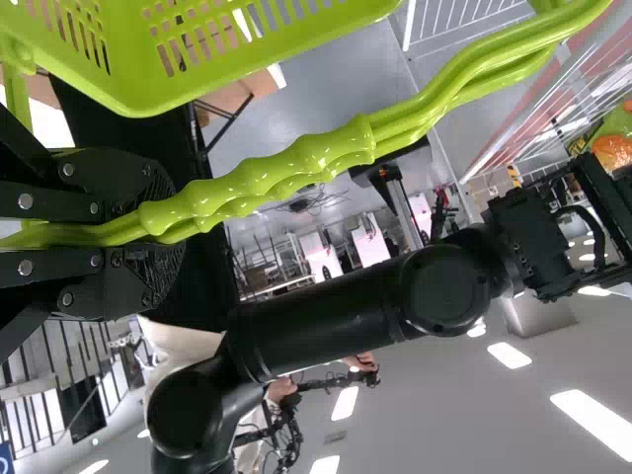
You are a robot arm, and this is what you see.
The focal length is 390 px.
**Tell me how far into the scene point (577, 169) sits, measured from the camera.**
31.8 cm

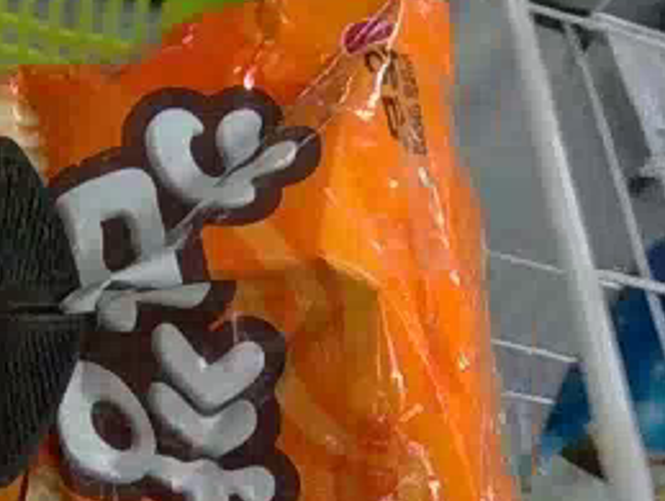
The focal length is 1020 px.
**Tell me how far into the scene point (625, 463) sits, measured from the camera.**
28.1 cm

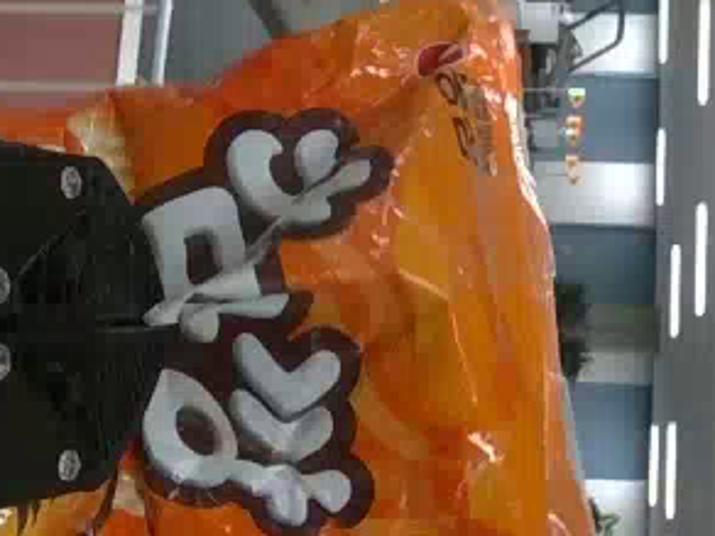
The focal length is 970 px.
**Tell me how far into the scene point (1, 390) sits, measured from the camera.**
14.3 cm

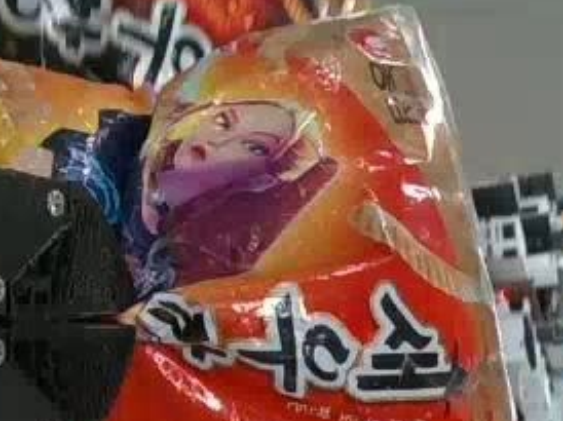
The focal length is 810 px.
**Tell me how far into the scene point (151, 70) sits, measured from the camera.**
36.0 cm

